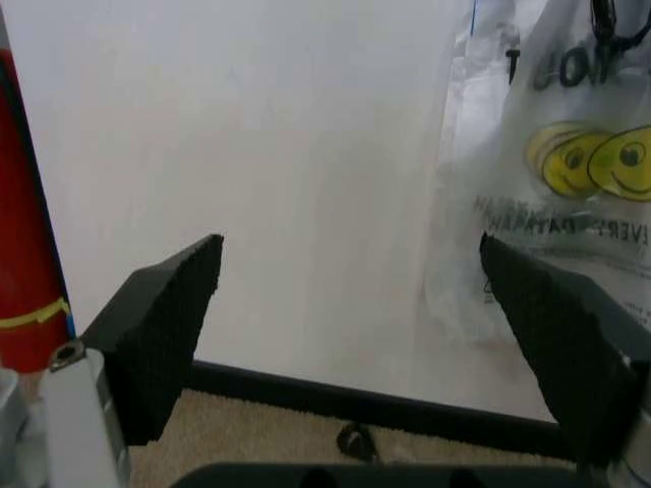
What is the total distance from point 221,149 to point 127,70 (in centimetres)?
15.3

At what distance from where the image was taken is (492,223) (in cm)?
41.3

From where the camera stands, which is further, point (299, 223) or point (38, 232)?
point (38, 232)

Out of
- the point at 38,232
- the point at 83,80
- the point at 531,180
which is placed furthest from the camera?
the point at 38,232

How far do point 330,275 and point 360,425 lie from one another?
213mm

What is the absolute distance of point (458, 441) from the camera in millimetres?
549

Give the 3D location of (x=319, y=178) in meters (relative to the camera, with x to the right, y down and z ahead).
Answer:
(-0.008, -0.070, 0.461)

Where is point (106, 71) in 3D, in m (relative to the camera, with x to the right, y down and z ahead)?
(-0.311, -0.184, 0.461)

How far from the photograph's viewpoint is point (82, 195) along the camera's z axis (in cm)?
52.5

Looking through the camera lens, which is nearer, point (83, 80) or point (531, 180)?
point (531, 180)

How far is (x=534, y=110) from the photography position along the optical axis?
0.378 m

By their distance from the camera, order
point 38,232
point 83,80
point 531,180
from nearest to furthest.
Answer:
1. point 531,180
2. point 83,80
3. point 38,232

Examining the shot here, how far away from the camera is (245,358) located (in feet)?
1.866

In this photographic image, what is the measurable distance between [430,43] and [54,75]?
52.8 centimetres

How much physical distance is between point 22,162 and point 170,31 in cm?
32.8

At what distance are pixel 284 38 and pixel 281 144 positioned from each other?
3.98 inches

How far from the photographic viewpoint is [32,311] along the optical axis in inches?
23.04

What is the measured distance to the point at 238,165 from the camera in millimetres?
473

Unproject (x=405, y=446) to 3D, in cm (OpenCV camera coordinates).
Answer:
(13.0, 24.8, 53.8)

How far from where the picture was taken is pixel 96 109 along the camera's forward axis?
1.573 feet

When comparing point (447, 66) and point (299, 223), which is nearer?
point (447, 66)

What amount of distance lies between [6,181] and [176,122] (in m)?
0.315

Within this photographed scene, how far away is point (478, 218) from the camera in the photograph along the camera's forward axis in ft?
1.338
